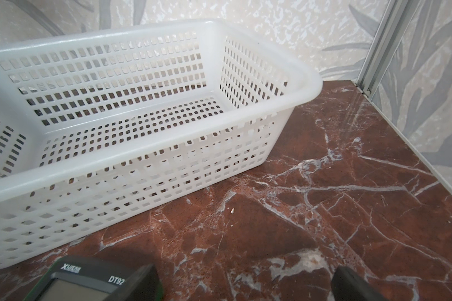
<question>wrist cam says up or down from the tool axis for the dark green multimeter at (78,296)?
A) up
B) down</question>
<answer>B</answer>
<question>how much to nudge the hand left or right for the dark green multimeter at (78,296)
A) left: 11 centimetres
B) right: 11 centimetres</question>
<answer>A</answer>
